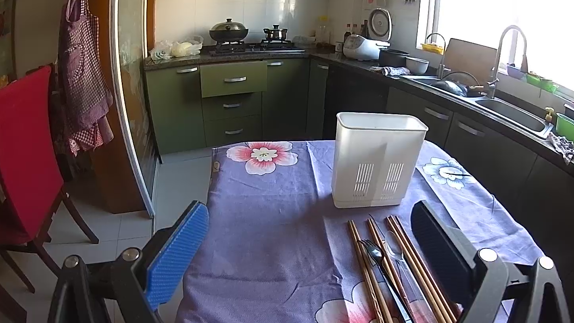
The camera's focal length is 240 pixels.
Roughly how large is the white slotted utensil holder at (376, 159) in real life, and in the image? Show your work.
Real span ≈ 16.5 cm
Edges: (375, 206), (382, 113)
Apparent span = √((382 − 375)² + (206 − 113)²) = 93 px
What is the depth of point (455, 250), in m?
0.073
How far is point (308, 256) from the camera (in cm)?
31.7
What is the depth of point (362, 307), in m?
0.242
